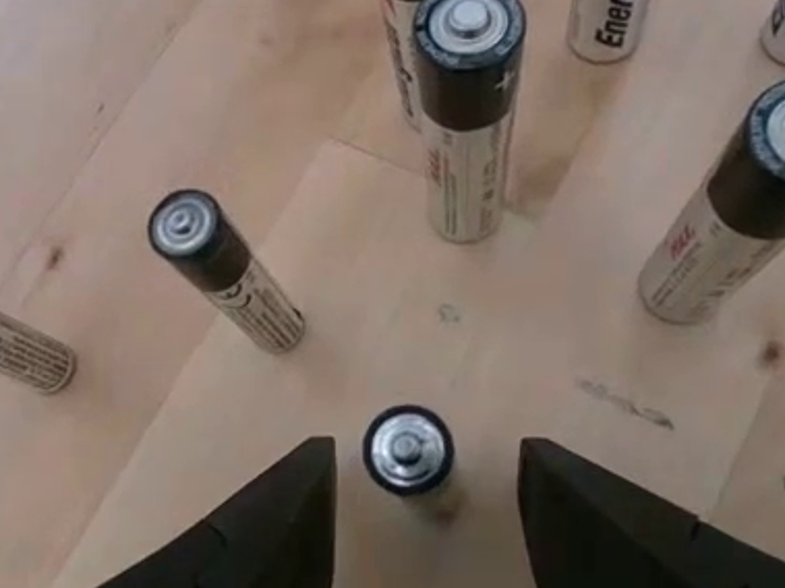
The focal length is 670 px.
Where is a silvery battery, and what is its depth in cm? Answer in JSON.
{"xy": [473, 15], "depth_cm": 8.3}
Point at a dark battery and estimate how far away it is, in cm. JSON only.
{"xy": [195, 239], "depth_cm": 8.7}
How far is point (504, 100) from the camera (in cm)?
9.1
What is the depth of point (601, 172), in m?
0.13
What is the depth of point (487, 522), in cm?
11.4
